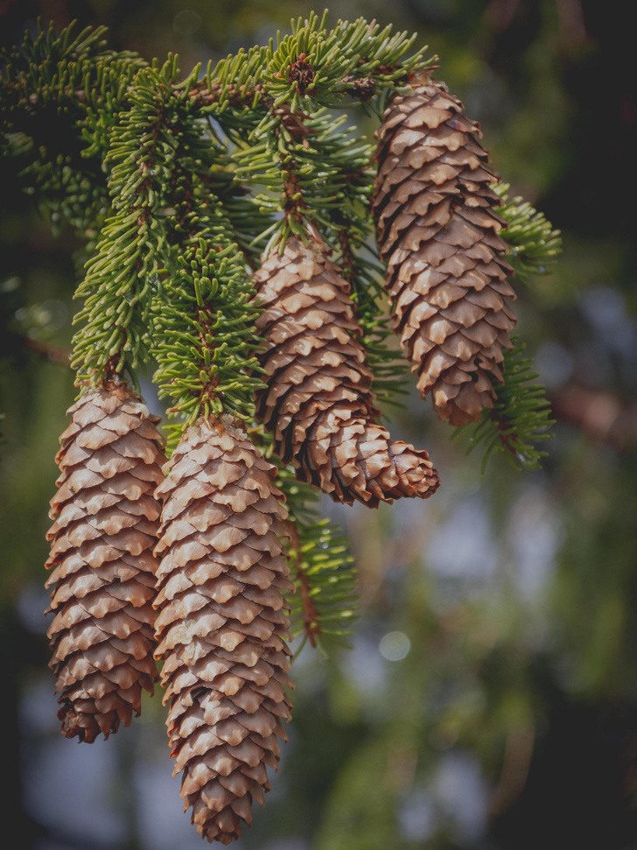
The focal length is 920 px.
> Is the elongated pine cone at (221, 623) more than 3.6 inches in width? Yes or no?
no
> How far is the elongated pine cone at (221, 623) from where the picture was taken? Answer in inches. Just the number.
11
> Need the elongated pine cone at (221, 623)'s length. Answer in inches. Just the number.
5
